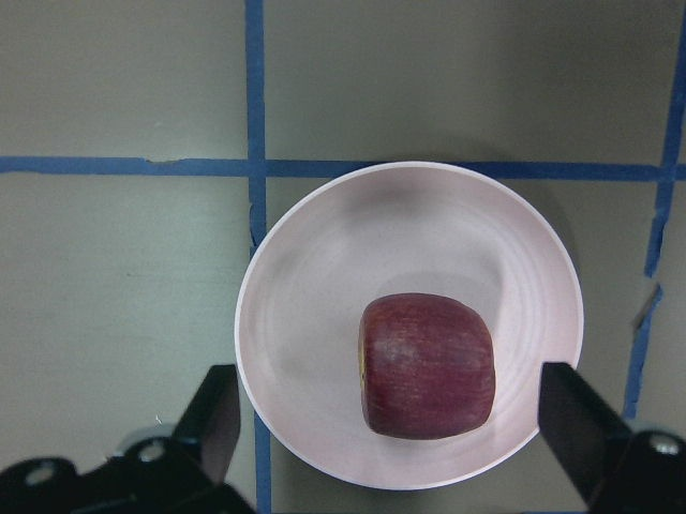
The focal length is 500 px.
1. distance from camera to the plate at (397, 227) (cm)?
29
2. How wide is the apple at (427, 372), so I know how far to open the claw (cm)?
6
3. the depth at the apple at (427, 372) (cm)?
23
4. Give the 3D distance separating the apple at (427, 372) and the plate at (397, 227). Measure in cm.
9
